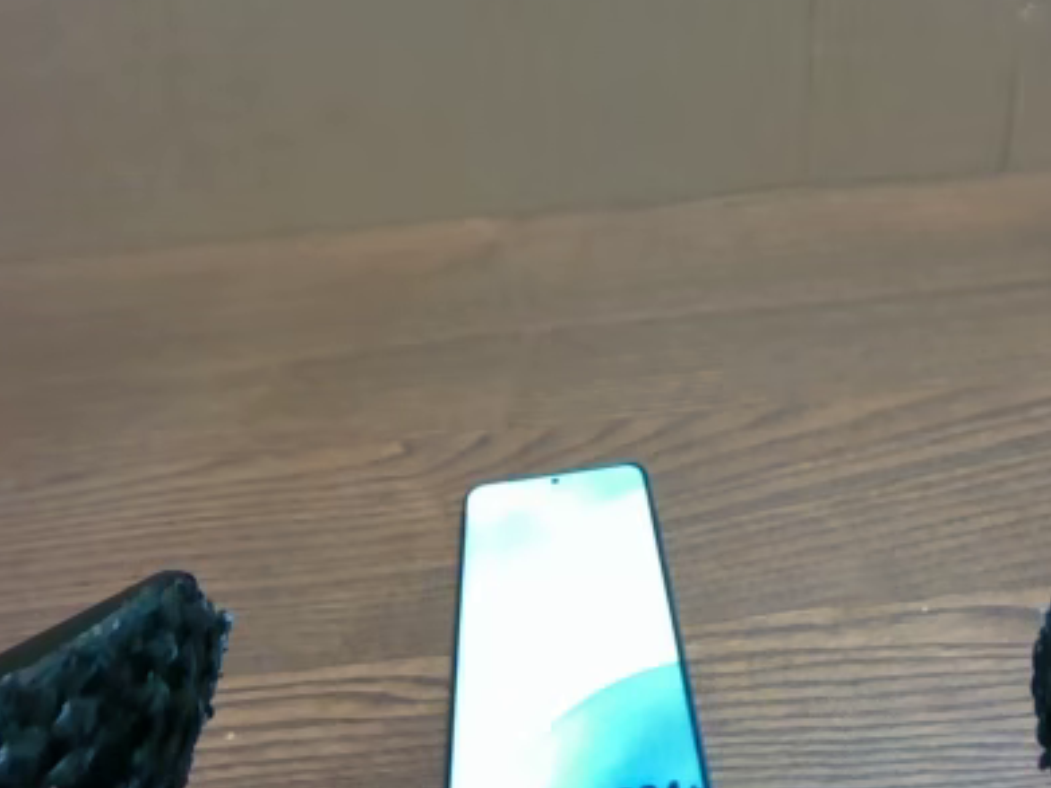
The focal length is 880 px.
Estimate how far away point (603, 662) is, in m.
0.282
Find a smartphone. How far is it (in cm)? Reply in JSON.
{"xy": [573, 716], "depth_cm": 26.6}
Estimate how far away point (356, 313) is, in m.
0.517
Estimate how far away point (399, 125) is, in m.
0.595
